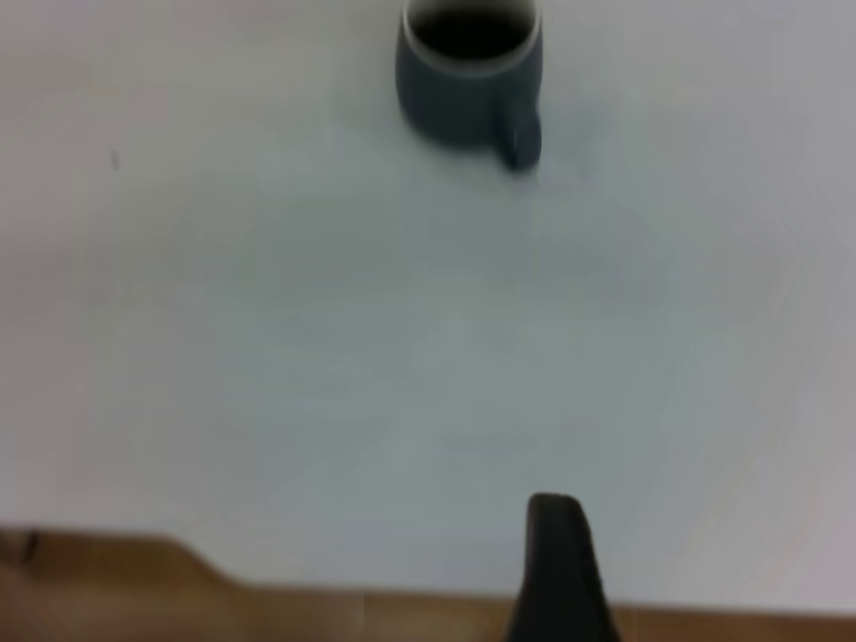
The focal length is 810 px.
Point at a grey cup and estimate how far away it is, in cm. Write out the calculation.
Position in the image: (468, 79)
Edge pixels: (396, 86), (539, 86)
Apparent size = 539 - 396 = 143 px
Real size ≈ 8.9 cm
Distance = focal length * real size / apparent size = 810 * 8.9 / 143 = 50.4 cm
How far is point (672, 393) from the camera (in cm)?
49.7
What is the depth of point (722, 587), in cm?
46.1
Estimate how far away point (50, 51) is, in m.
0.564
